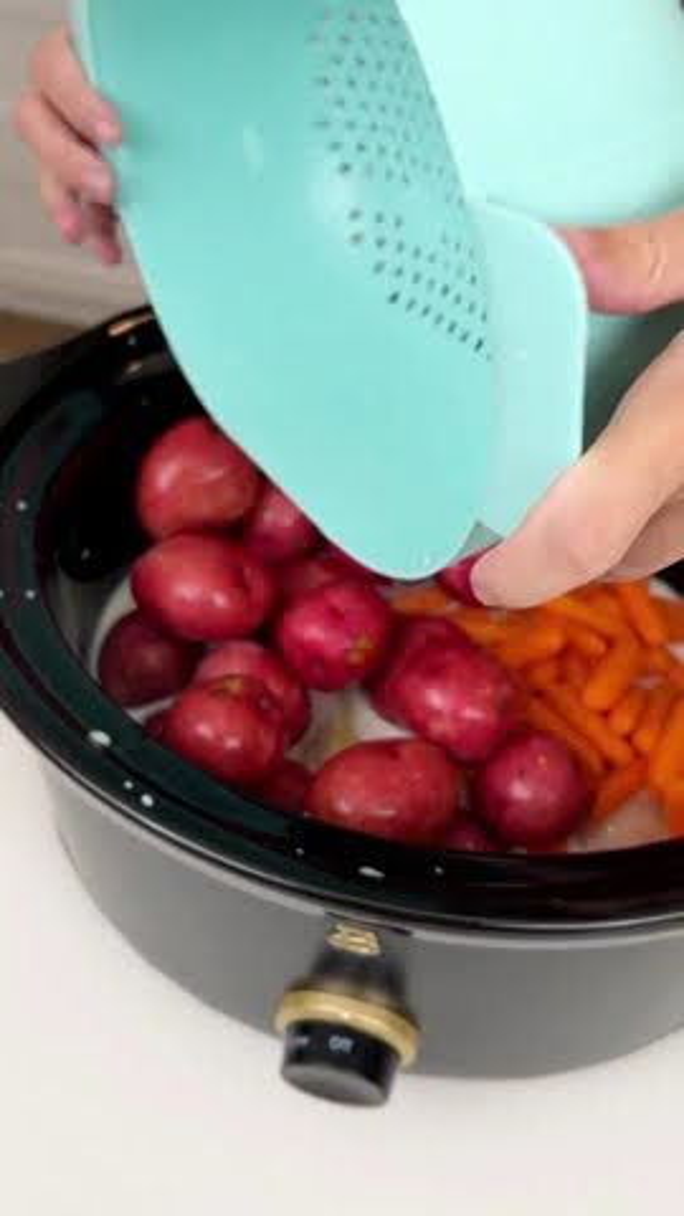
the knob dial grip opening: 47 millimetres
real length of the red potato near (388,791): 55 millimetres
the red potato near (388,791) depth (from camera): 896 millimetres
deeper object, the orange carrot near (591,725) vs the knob dial: The orange carrot
